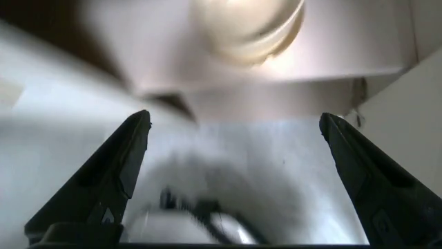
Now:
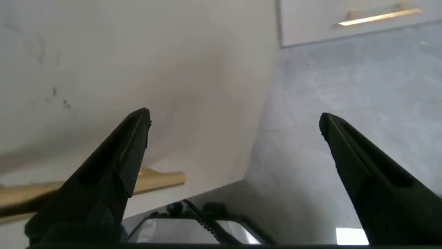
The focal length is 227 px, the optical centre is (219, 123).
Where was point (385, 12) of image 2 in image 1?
out of view
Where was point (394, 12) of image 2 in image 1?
out of view
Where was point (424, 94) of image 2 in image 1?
out of view
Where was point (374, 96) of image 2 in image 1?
out of view
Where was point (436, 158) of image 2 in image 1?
out of view
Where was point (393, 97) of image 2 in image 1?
out of view
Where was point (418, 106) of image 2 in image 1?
out of view
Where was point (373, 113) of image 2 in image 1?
out of view
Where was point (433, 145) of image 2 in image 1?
out of view
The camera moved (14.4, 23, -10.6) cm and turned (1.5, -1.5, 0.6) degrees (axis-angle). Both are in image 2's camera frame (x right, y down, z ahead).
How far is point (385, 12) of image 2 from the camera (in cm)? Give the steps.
Same point in image 1: out of view, so can't triangulate
Estimated depth ≈ 48.6 cm
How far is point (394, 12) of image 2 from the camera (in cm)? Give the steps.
Same point in image 1: out of view, so can't triangulate
Estimated depth ≈ 48.4 cm
